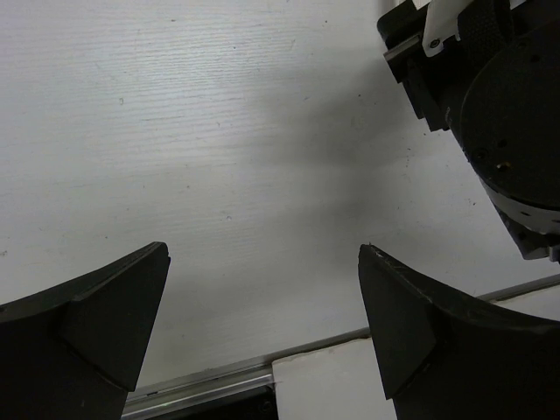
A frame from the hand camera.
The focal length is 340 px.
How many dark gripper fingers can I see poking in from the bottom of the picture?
There are two dark gripper fingers.
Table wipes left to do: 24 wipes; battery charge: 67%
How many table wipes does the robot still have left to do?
It still has 24 wipes left to do.
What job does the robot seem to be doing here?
No clear task; the gripper is empty
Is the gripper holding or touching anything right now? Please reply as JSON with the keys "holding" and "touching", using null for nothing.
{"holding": null, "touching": null}
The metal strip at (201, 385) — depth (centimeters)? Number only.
30.9
